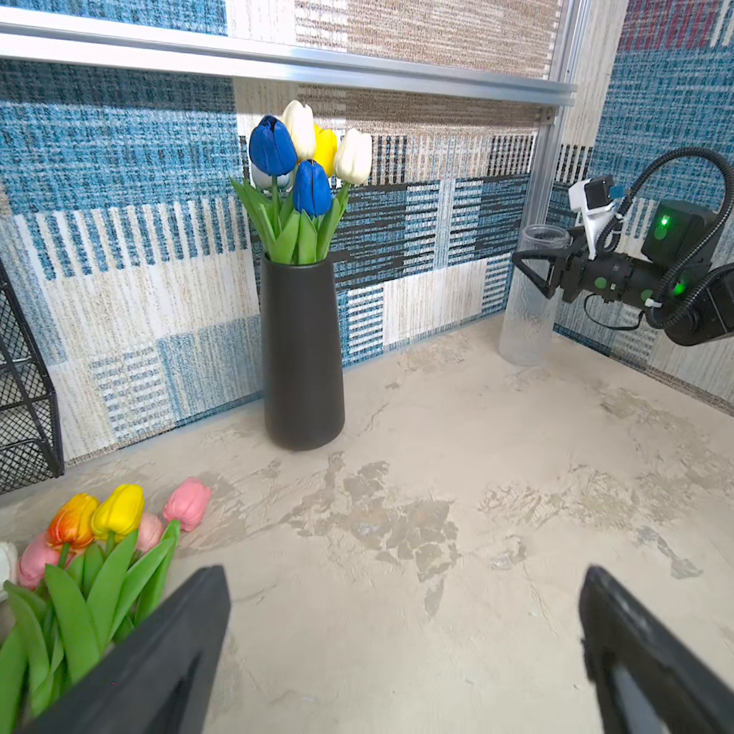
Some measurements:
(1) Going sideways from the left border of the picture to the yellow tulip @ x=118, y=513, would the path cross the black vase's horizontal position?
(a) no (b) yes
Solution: (a)
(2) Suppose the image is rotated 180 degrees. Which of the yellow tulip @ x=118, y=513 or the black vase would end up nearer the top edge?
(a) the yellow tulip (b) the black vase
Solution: (a)
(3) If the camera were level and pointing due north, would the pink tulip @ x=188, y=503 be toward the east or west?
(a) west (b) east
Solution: (a)
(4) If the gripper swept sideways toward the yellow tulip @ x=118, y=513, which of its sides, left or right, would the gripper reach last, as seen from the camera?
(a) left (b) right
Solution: (a)
